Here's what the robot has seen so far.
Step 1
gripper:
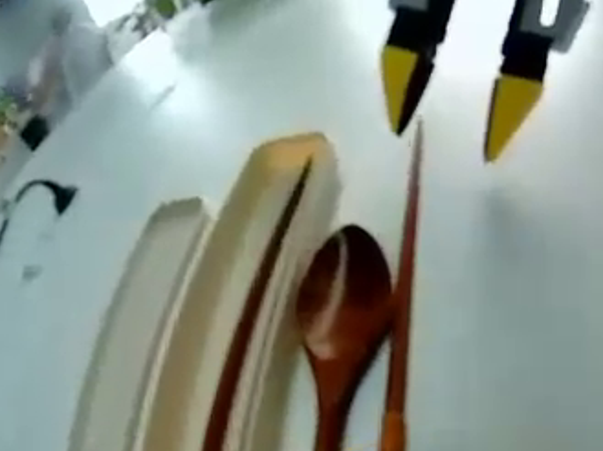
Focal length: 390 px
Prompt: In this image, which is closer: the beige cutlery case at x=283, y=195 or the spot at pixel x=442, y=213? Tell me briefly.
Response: The spot at pixel x=442, y=213, I think.

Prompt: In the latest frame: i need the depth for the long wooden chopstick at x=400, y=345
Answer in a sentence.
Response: The depth is 13.5 centimetres.

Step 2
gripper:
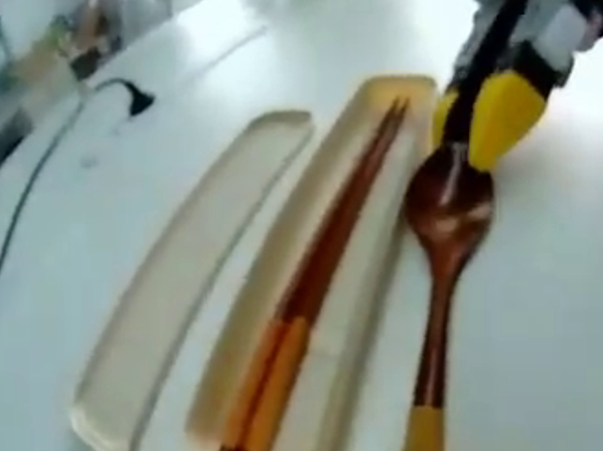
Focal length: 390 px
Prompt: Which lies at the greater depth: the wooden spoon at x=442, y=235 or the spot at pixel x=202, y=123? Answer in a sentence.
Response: I think the spot at pixel x=202, y=123.

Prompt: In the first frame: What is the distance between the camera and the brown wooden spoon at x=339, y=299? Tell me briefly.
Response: 14.5 centimetres.

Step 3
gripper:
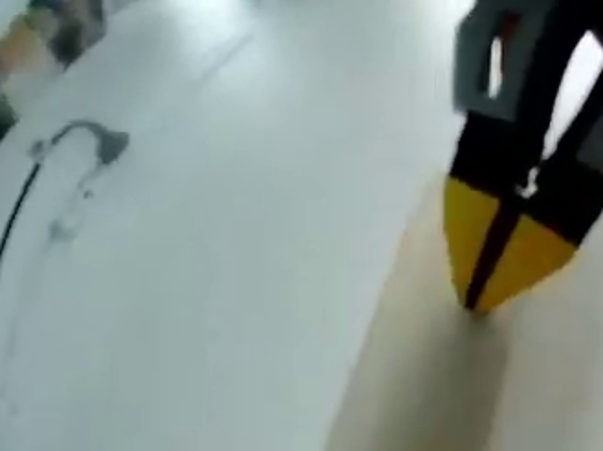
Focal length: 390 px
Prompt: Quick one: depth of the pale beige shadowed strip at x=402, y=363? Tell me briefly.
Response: About 15.2 centimetres.

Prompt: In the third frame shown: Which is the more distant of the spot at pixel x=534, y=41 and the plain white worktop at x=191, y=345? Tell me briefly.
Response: Looks like the plain white worktop at x=191, y=345.

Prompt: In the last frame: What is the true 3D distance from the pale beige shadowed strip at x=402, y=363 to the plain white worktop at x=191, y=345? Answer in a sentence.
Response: The distance is about 10.9 centimetres.

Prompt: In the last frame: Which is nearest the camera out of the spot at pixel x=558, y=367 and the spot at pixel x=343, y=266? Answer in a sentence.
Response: It's the spot at pixel x=558, y=367.

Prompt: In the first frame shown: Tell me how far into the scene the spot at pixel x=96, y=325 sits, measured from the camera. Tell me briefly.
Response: Roughly 23.0 centimetres.

